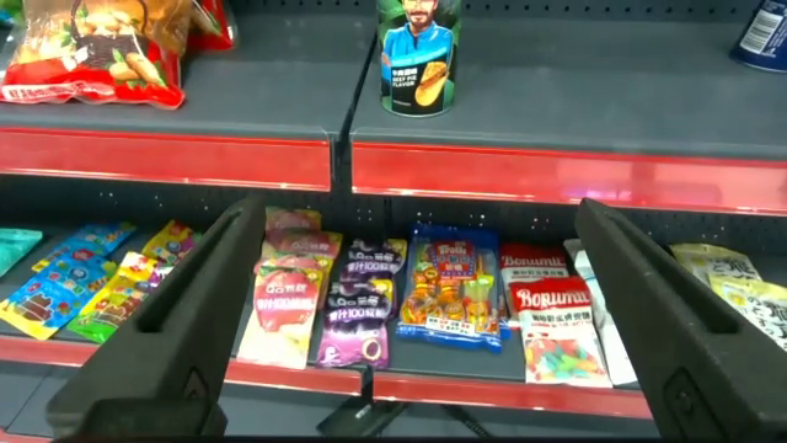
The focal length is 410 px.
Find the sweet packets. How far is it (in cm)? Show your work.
Position in the image: (449, 289)
Edge pixels: (406, 278), (498, 292)
Size in pixels = √((498 - 406)² + (292 - 278)²) = 93 px
Actual size ≈ 15.5 cm
Distance = focal length · actual size / size in pixels = 410 · 15.5 / 93 = 68.3 cm
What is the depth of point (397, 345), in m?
0.63
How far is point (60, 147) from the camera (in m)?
0.35
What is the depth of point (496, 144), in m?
0.31
